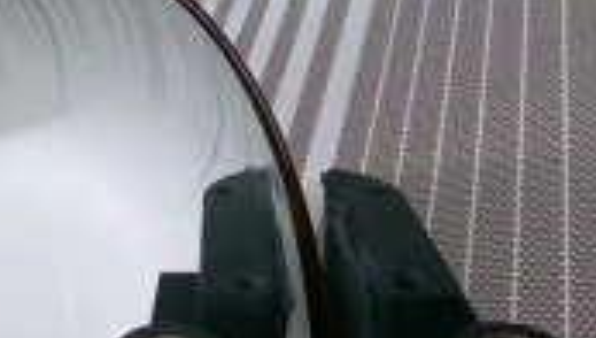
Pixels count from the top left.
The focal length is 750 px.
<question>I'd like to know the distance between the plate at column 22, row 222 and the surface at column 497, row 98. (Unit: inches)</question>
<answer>About 6.2 inches apart.</answer>
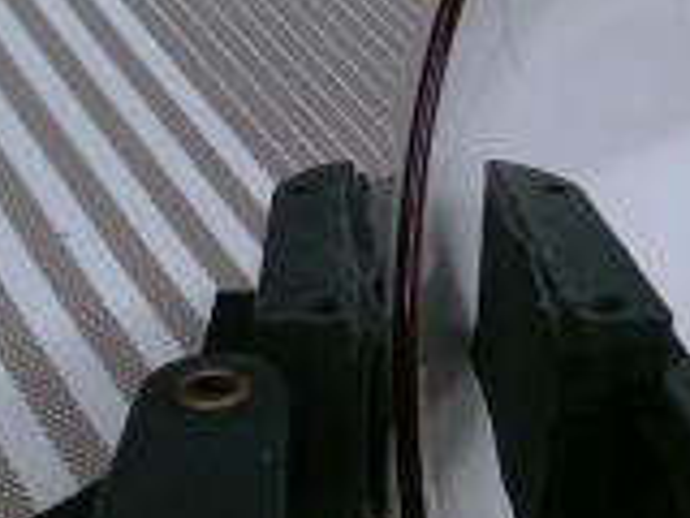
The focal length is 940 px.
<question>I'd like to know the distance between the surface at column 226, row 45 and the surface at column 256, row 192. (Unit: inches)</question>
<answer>About 3.2 inches apart.</answer>
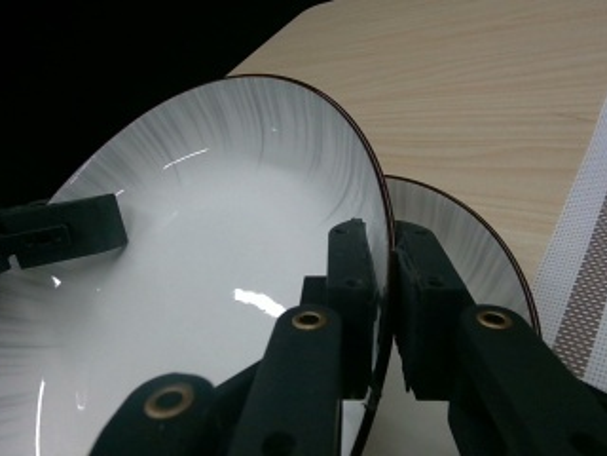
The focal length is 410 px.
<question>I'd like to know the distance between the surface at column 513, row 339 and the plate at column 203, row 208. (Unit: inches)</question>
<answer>About 6.0 inches apart.</answer>
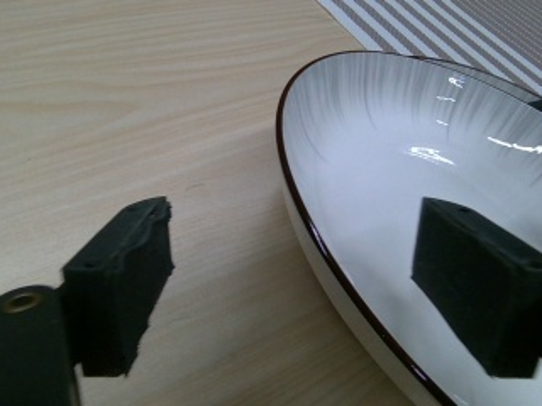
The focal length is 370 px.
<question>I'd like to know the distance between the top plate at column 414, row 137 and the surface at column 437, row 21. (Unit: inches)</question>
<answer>About 7.8 inches apart.</answer>
